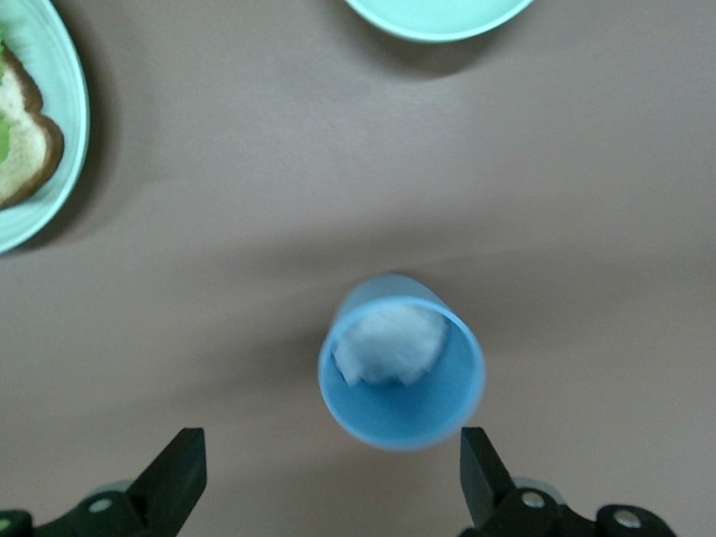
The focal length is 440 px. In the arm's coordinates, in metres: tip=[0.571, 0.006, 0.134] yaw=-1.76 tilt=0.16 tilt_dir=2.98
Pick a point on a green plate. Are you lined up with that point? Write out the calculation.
Green plate: pixel (36, 33)
Where the gripper would land: (343, 331)
Gap right in the image ≈ -0.178 m
Gap up in the image ≈ 0.180 m
Image right, in the arm's axes = (cos(yaw), sin(yaw)) = (cos(-1.76), sin(-1.76)) = (-0.188, -0.982)
Image up, in the arm's axes = (-sin(yaw), cos(yaw)) = (0.982, -0.188)
Move = gap right · image right + gap up · image up = -0.178 · (-0.188, -0.982) + 0.180 · (0.982, -0.188) = (0.210, 0.141) m
New position = tip + move = (0.571, 0.006) + (0.210, 0.141) = (0.781, 0.147) m
Length of the move = √(0.210² + 0.141²) = 0.253 m
Lined up (within 0.02 m)? 0.253 ≥ 0.02, so no
